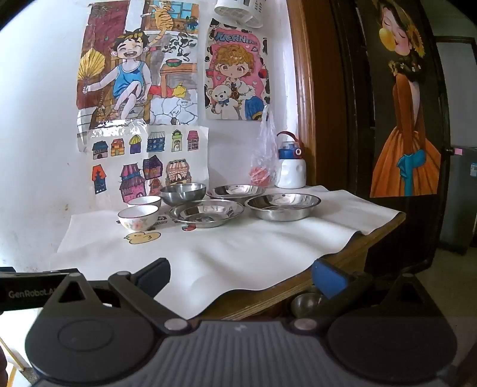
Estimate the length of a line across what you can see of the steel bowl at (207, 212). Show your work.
Physical size ≈ 16.0 cm
Edges: (169, 213), (241, 213)
Apparent size = 241 − 169 = 72 px
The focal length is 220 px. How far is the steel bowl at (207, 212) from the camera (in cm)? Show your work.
Distance = focal length × physical size / apparent size = 220 × 16.0 / 72 = 48.9 cm
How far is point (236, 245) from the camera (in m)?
0.356
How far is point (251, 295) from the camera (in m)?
0.238
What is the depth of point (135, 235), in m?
0.401
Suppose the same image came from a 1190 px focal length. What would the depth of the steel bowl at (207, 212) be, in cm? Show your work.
Distance = focal length × physical size / apparent size = 1190 × 16.0 / 72 = 264.4 cm
